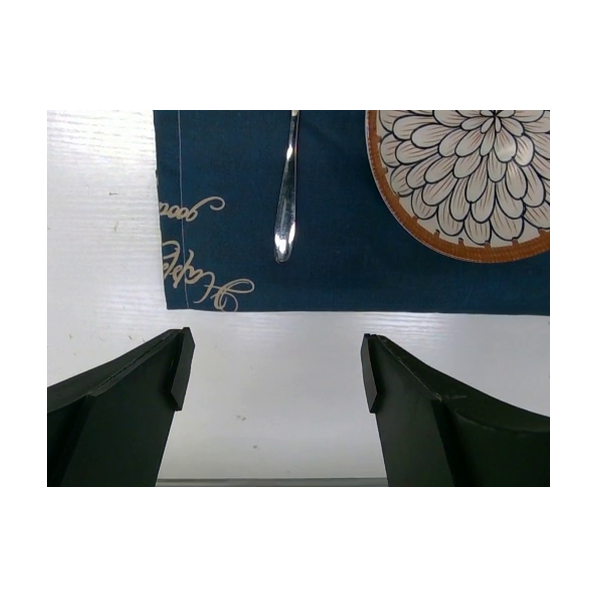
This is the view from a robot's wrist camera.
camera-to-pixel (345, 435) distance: 40.8 centimetres
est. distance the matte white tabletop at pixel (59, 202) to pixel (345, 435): 33.5 centimetres
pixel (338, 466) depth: 42.5 centimetres
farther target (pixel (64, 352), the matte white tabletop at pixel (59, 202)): pixel (64, 352)
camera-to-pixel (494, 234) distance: 30.5 centimetres
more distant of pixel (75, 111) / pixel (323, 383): pixel (323, 383)
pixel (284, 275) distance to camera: 32.6 centimetres
